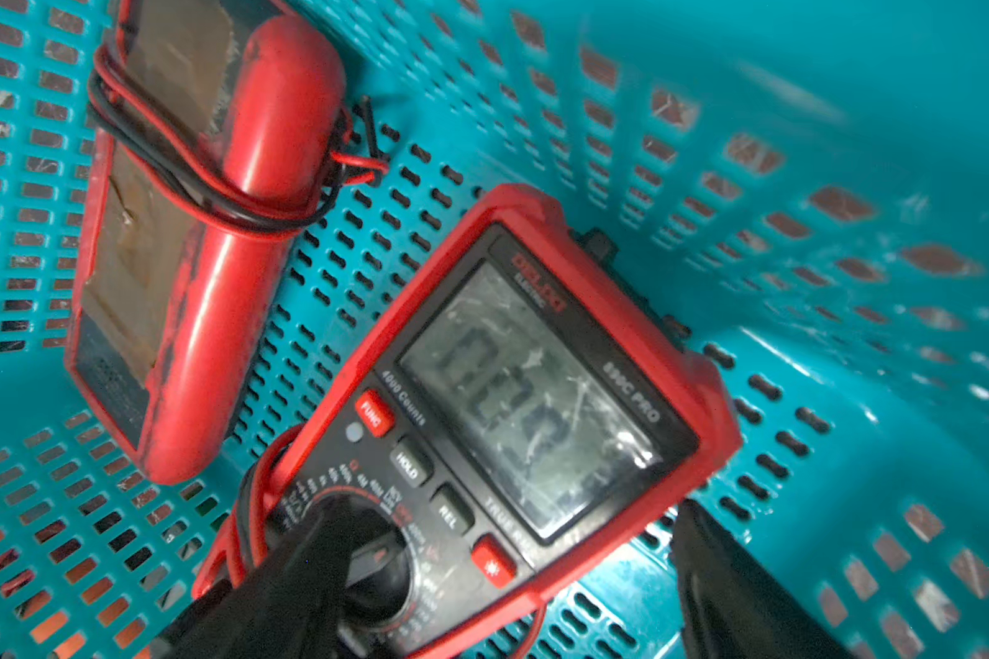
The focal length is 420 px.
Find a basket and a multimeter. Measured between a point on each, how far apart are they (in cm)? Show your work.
Basket: at (847, 261), depth ~ 6.0 cm
Multimeter: at (516, 422), depth ~ 10.0 cm
Difference in the image plane ~ 5.7 cm
Depth difference = 10.0 - 6.0 = 4.0 cm
Total distance = sqrt(difference in the image plane**2 + depth difference**2) = sqrt(5.7**2 + 4.0**2) = 7.0 cm
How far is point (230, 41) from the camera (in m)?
0.12
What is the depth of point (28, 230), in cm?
17.1
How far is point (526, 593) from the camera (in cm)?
10.0
